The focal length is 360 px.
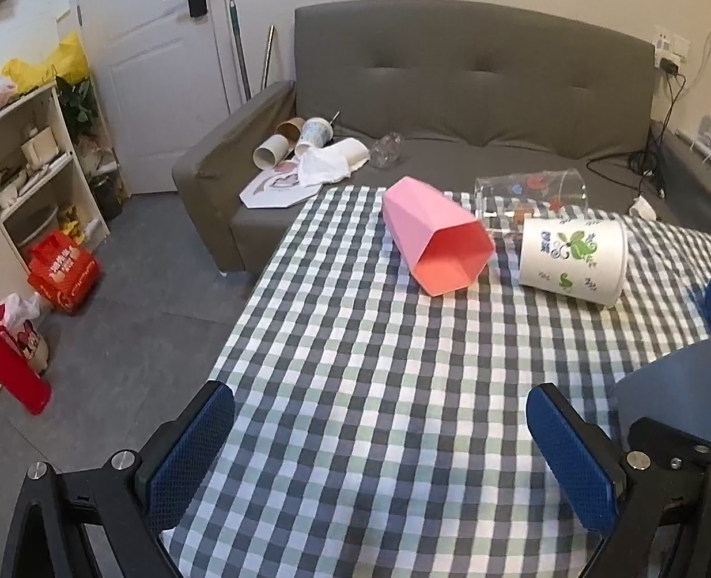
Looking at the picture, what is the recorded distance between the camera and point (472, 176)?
823mm

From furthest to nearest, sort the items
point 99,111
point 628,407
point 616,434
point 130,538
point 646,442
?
point 99,111 → point 616,434 → point 628,407 → point 646,442 → point 130,538

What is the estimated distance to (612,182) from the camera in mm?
766

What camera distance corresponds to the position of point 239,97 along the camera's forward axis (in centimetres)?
118.6

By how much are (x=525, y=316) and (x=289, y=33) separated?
1.204 meters

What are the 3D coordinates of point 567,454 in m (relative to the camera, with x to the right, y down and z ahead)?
(0.056, 0.045, 0.076)

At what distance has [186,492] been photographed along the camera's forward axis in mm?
73

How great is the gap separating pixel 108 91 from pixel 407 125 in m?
1.496

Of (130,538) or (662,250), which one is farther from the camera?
(662,250)

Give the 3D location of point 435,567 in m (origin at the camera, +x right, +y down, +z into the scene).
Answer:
(0.038, 0.141, 0.135)

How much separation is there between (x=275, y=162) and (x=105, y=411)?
0.856 meters

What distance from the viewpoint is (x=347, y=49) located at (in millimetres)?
903

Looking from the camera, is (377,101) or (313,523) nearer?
(313,523)

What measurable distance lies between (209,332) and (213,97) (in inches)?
37.03

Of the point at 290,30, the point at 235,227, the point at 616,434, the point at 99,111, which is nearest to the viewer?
the point at 616,434

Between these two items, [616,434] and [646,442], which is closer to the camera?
[646,442]

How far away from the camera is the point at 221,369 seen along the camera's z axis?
0.768 ft

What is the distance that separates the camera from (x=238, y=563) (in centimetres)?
14.1

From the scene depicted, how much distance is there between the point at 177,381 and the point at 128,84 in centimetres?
137.5

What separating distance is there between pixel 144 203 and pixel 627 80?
2146 millimetres

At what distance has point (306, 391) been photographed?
21.9 centimetres

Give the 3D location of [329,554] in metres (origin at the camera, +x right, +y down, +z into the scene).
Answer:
(-0.016, 0.137, 0.145)

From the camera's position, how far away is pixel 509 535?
5.53 inches
